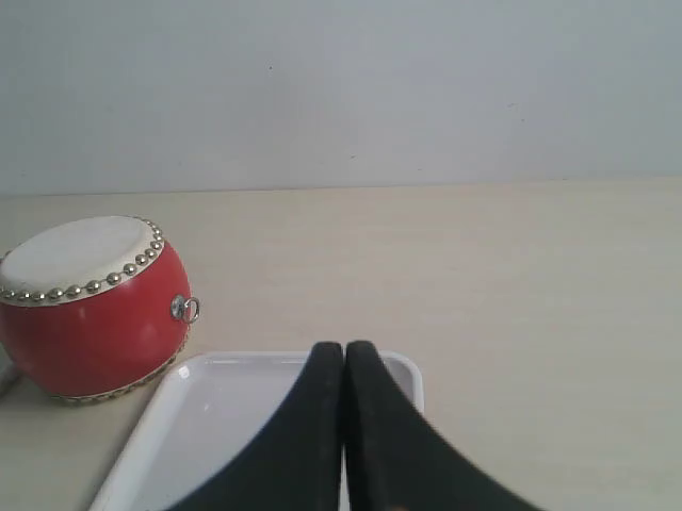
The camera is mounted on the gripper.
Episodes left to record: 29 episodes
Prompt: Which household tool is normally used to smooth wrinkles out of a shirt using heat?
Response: A clothes iron

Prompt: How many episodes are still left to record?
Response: There are 29 episodes left to record.

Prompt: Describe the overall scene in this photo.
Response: A red drum with a pale top sits on the left of a light beige tabletop, near a shallow white tray. Dark gripper fingers reach up from the bottom of the view, overlapping the tray. A plain pale wall fills the background, and the right side of the table is empty.

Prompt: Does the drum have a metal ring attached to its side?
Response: Yes, it does.

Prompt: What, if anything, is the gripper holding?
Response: The gripper's dark fingers are together and nothing can clearly be seen held in them.

Prompt: For this photo, is the tray at [182, 425] or point [297, 88] closer to the camera? Answer in a sentence.
Response: The tray at [182, 425] sits closer.

